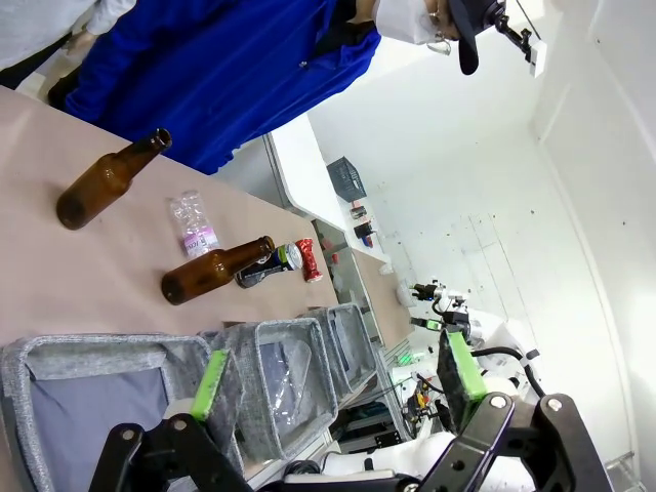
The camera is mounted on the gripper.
Taking depth into account, what's the distance between the spot at pixel <19, 368> and the spot at pixel <459, 258>? -> Approximately 11.6 feet
Could you estimate how far the spot at pixel <19, 368> is from the camera? -> Approximately 0.7 feet
Q: distance between the spot at pixel <560, 26> and the spot at pixel <603, 36>? -> Approximately 1.4 feet
Of the spot at pixel <560, 26> and the spot at pixel <428, 227>, which one is farther from the camera? -> The spot at pixel <428, 227>
